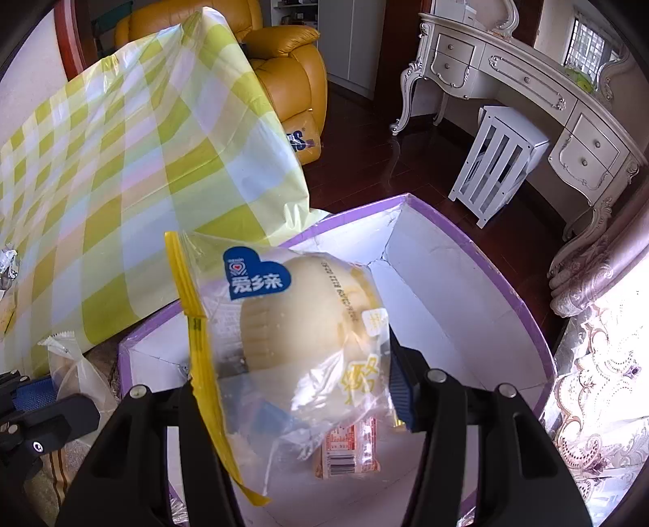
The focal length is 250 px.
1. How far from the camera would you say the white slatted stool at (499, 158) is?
Depth: 70.6 centimetres.
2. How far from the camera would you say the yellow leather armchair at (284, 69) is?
Depth: 73.4 centimetres.
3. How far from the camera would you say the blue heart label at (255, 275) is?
Depth: 7.9 centimetres.
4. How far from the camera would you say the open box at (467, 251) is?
Depth: 20.6 centimetres.
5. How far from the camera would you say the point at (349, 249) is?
Depth: 25.6 centimetres.
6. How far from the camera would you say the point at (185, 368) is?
Depth: 23.8 centimetres.
